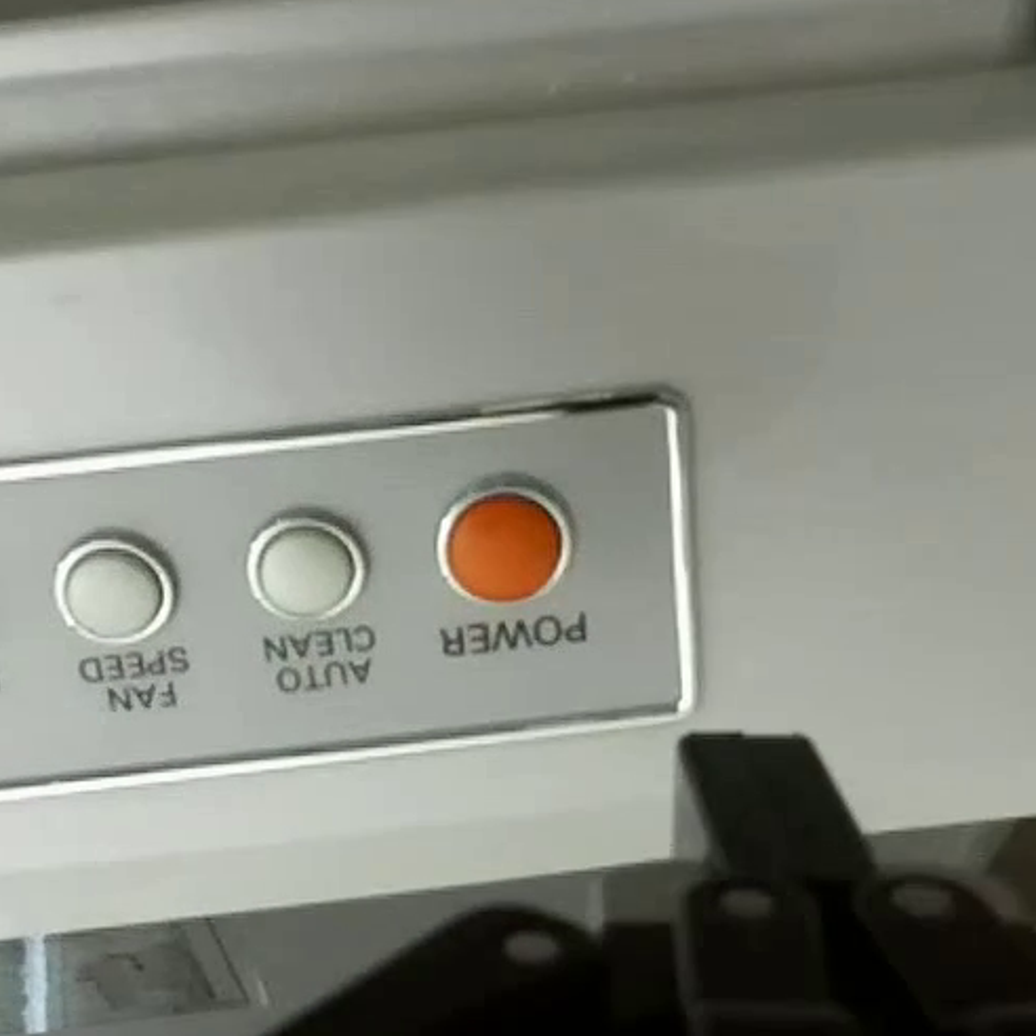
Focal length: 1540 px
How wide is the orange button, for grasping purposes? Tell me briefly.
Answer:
roughly 16 millimetres
